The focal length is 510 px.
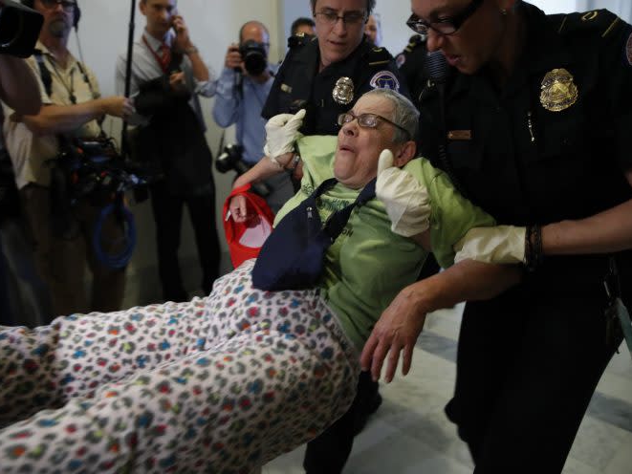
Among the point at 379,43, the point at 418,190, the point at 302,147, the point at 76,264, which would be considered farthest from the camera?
the point at 379,43

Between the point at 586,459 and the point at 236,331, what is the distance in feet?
4.44

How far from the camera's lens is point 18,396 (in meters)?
1.09

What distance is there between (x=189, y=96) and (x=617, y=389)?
2475 mm

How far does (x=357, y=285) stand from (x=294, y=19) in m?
2.89

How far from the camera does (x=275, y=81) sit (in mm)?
1852

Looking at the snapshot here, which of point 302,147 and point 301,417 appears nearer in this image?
point 301,417

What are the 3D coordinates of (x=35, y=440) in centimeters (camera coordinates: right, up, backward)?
(-45, -33, -83)

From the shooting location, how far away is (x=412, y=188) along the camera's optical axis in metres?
1.08

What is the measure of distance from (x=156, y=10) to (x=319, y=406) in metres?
2.36

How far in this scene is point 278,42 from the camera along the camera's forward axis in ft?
12.0

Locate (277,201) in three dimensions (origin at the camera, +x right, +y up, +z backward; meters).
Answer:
(-0.21, 0.19, -2.78)

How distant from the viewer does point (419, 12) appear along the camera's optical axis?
1048 millimetres

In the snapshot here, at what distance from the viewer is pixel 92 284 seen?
2.75 meters

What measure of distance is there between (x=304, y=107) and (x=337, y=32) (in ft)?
0.82

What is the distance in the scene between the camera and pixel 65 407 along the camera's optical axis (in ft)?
2.98

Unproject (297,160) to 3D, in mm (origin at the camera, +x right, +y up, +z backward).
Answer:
(-54, 231, -1542)

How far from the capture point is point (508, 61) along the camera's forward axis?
3.68 feet

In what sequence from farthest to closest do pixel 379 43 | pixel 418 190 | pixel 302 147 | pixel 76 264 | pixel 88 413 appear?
pixel 379 43
pixel 76 264
pixel 302 147
pixel 418 190
pixel 88 413

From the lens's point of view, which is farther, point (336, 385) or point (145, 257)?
point (145, 257)

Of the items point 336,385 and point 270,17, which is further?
point 270,17

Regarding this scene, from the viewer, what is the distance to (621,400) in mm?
2099

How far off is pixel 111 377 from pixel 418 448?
1.13 metres
